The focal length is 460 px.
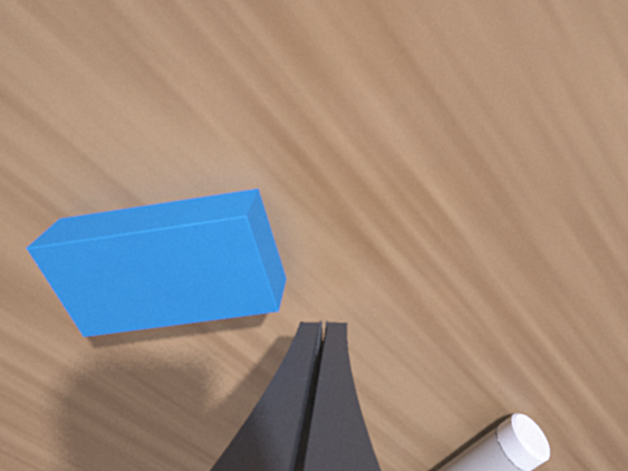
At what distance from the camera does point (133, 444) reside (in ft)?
0.593

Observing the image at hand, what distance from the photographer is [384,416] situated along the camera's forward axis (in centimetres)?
16.3

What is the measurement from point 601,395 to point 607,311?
3.8 centimetres

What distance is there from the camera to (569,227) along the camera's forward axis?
117 mm

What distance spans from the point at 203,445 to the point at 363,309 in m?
0.088

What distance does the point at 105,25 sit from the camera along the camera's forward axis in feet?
0.340

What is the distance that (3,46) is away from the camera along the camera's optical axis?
4.27 inches

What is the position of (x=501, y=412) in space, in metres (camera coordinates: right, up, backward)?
(0.066, -0.062, -0.157)

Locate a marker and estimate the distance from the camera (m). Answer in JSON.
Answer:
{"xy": [486, 464], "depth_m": 0.152}

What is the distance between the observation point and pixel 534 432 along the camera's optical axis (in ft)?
0.495

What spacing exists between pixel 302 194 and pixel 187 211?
0.092 ft

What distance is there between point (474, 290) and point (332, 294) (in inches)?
1.63

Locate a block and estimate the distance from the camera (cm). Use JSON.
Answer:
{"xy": [164, 263], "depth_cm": 11.7}

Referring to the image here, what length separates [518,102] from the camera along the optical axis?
0.335 feet

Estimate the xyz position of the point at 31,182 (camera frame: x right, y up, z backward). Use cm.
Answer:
(-7.0, 1.3, -12.6)

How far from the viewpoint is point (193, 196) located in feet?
0.405
